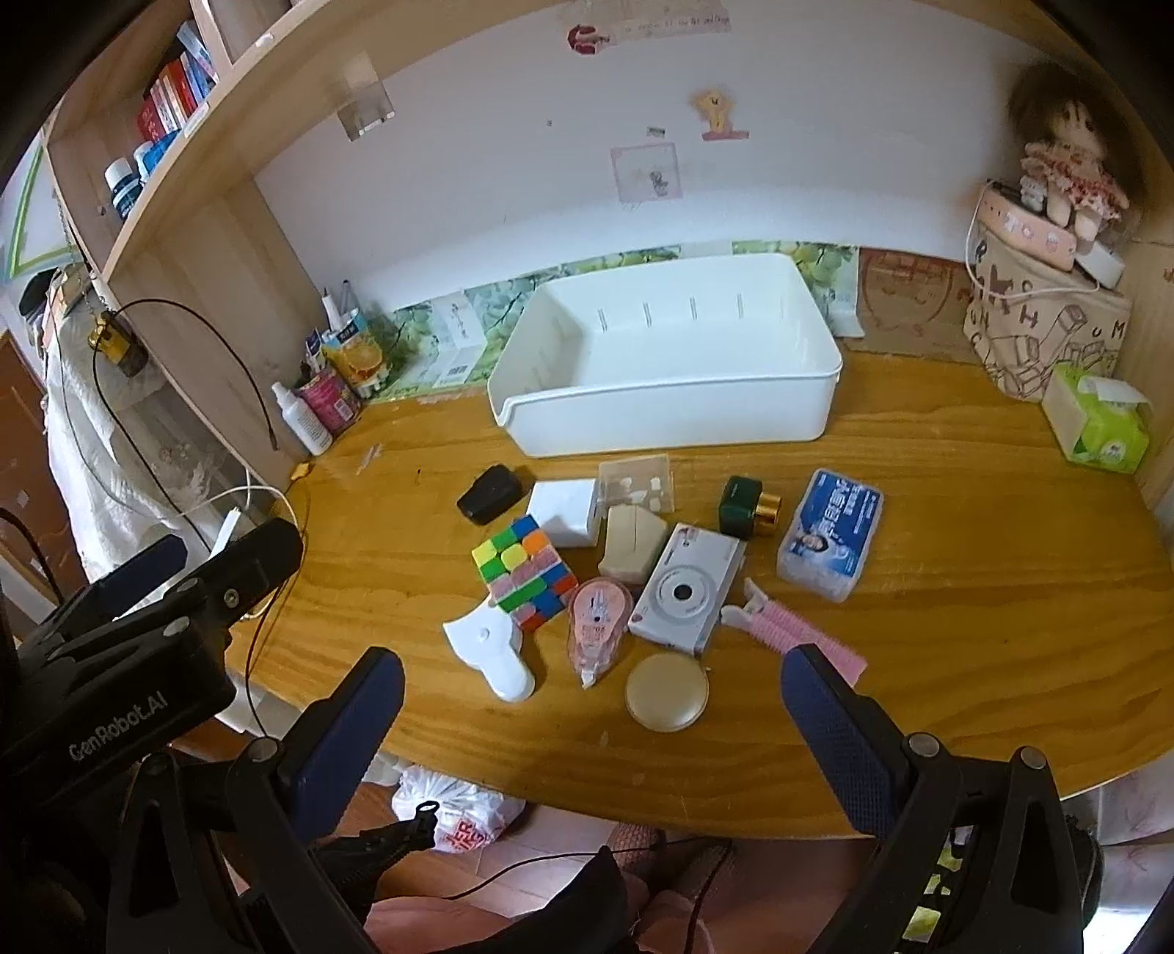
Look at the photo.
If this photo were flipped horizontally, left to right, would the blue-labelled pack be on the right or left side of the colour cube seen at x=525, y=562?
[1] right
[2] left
[2] left
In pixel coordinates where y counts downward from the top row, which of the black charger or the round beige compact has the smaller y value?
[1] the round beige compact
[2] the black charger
[2] the black charger
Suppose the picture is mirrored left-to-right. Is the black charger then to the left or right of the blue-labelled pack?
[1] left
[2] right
[2] right
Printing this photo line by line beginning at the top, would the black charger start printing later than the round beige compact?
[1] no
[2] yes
[1] no
